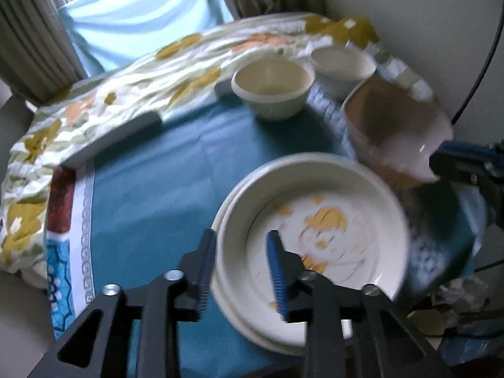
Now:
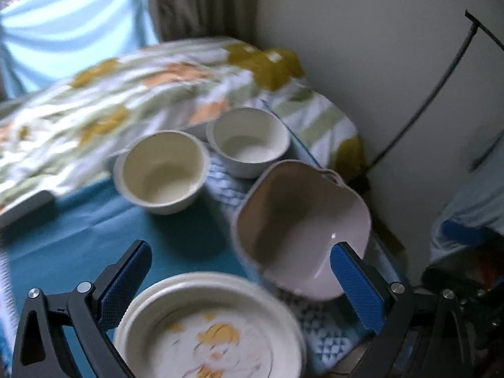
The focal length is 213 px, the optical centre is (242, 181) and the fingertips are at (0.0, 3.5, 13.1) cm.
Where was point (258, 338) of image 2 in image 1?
[364, 226]
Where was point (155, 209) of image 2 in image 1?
[265, 111]
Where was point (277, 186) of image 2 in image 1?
[371, 102]
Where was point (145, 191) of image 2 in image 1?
[257, 93]
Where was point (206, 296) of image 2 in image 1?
[314, 175]
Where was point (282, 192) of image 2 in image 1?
[375, 110]
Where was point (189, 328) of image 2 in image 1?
[296, 211]
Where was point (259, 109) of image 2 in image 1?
[346, 49]
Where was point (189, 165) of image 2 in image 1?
[294, 83]
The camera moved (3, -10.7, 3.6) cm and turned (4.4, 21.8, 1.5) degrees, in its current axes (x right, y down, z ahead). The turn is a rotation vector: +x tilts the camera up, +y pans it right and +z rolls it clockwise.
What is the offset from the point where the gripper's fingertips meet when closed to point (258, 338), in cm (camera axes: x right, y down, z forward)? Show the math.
Match in image 1: (364, 226)
Lens distortion: too large to triangulate
Depth ≈ 17.8 cm
Right of the camera ≈ 1.7 cm
Down from the camera ≈ 16.5 cm
Offset = (right, down, depth) − fingertips = (1.7, 16.5, 17.8) − (0.0, 3.5, 13.1) = (1.7, 13.0, 4.7) cm
Is that point where the fingertips would close? no
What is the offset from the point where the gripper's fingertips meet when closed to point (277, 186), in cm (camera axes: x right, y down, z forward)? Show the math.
Match in image 1: (371, 102)
Lens distortion: too large to triangulate
Depth ≈ 26.7 cm
Right of the camera = (x − centre x) × depth ÷ focal length = (277 − 242) × 26.7 ÷ 213 = 4.4 cm
Down from the camera = (y − centre y) × depth ÷ focal length = (186 − 181) × 26.7 ÷ 213 = 0.6 cm
Offset = (right, down, depth) − fingertips = (4.4, 0.6, 26.7) − (0.0, 3.5, 13.1) = (4.4, -2.9, 13.6) cm
Is that point where the fingertips would close? no
